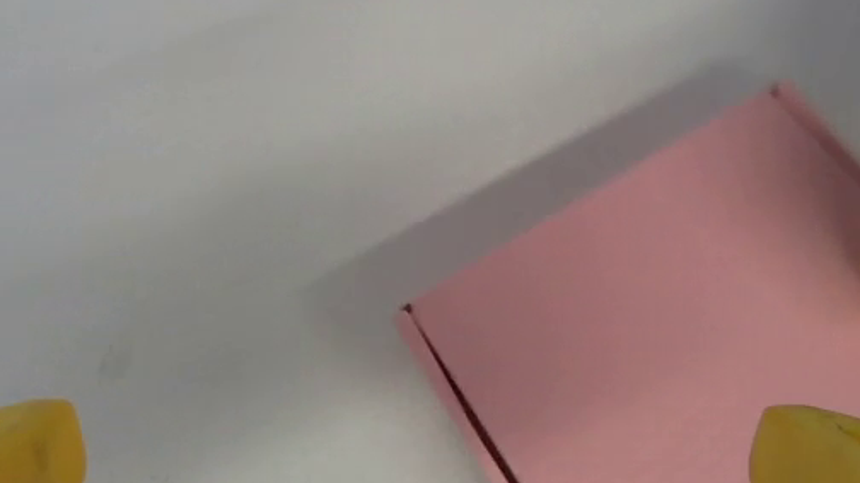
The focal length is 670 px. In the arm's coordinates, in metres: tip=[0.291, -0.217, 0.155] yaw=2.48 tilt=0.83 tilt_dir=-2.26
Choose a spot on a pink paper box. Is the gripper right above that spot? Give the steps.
Pink paper box: pixel (700, 272)
Going straight down, the gripper lands at: (403, 442)
Gap right in the image ~ 0.094 m
Gap up in the image ~ 0.052 m
Image right, in the arm's axes = (cos(yaw), sin(yaw)) = (cos(2.48), sin(2.48)) = (-0.789, 0.614)
Image up, in the arm's axes = (-sin(yaw), cos(yaw)) = (-0.614, -0.789)
Move = gap right * image right + gap up * image up = 0.094 * (-0.789, 0.614) + 0.052 * (-0.614, -0.789) = (-0.106, 0.017) m
New position = tip + move = (0.291, -0.217) + (-0.106, 0.017) = (0.185, -0.200) m
Length of the move = sqrt((-0.106)**2 + 0.017**2) = 0.107 m
Lined up (within 0.02 m)? 0.107 >= 0.02, so no
